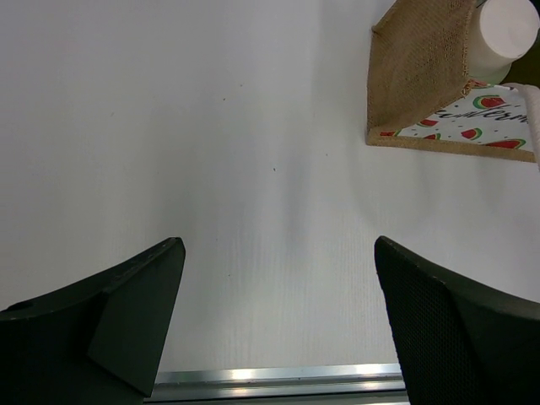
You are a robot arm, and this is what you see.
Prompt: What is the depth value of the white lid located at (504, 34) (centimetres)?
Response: about 22.5 centimetres

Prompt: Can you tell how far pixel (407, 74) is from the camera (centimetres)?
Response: about 29.2 centimetres

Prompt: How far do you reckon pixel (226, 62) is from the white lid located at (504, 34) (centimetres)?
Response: about 25.3 centimetres

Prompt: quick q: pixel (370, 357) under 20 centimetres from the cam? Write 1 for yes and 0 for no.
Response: 0

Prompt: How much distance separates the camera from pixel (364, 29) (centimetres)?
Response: about 38.0 centimetres

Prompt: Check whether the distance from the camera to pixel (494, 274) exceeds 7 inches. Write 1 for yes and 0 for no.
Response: 1

